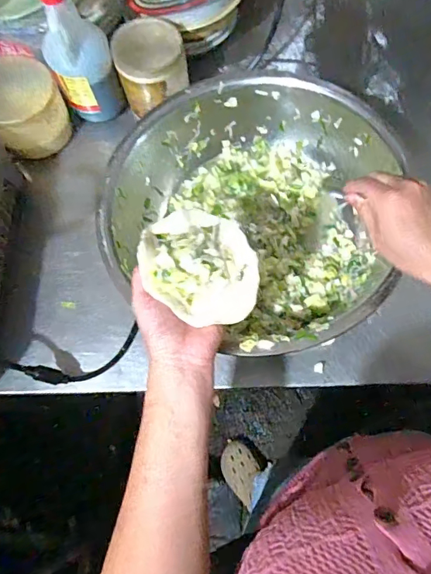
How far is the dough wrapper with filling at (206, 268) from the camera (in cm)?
44.0
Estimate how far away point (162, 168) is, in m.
0.534
